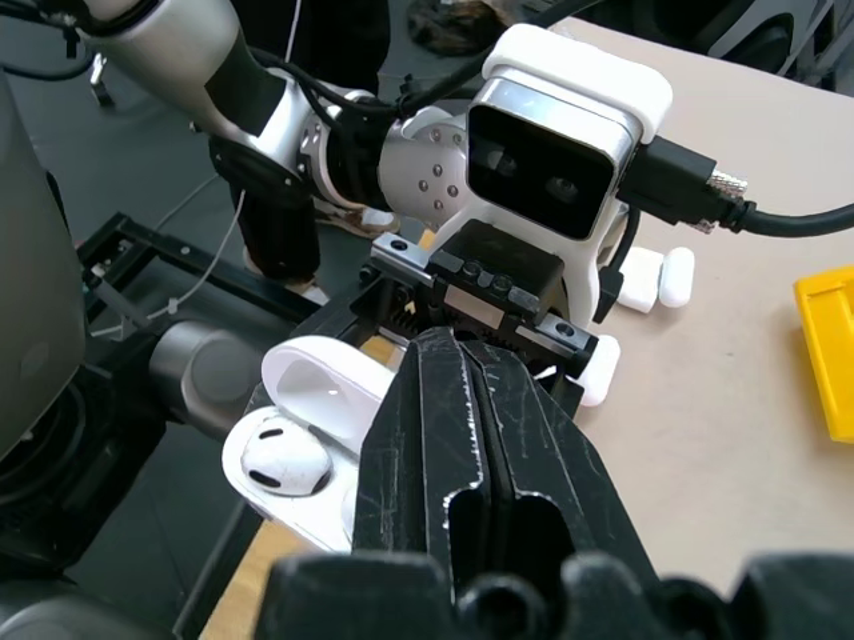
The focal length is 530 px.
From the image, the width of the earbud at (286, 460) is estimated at 0.7in.
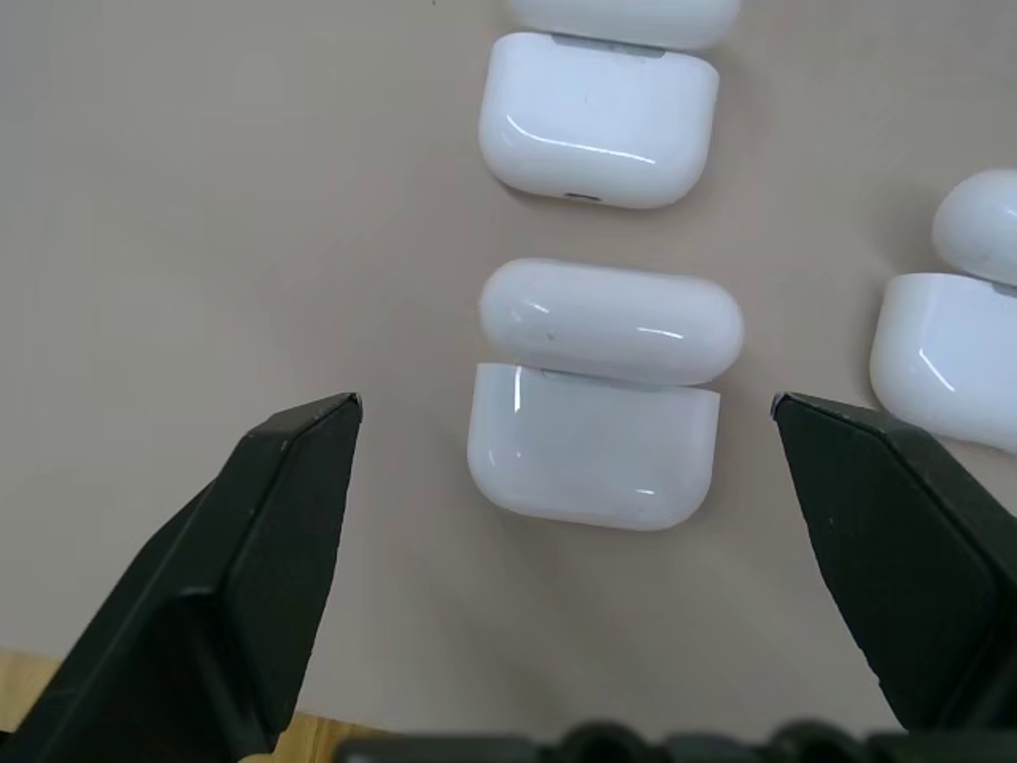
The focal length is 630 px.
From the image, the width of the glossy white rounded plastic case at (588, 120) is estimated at 1.2in.
